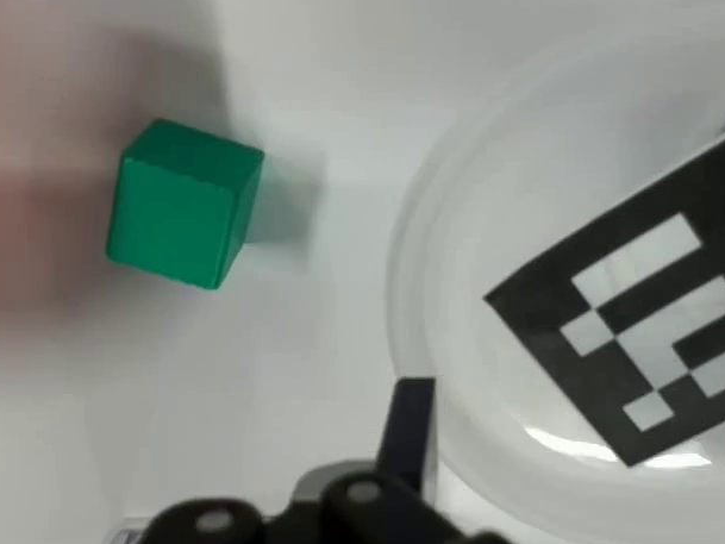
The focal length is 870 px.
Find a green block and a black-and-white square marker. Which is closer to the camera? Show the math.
Green block: pixel (188, 173), depth ≈ 21.1 cm
Black-and-white square marker: pixel (675, 312), depth ≈ 17.9 cm
Comparison: 17.9 < 21.1
Answer: black-and-white square marker
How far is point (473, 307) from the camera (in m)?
0.183
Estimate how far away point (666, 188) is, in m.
0.167
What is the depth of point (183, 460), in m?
0.292
